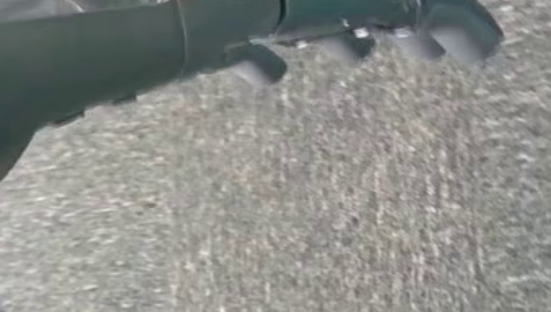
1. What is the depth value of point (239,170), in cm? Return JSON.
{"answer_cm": 73.4}
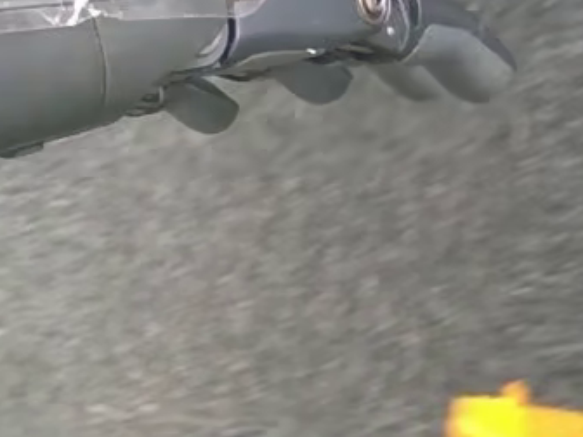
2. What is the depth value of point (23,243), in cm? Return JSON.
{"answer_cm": 85.7}
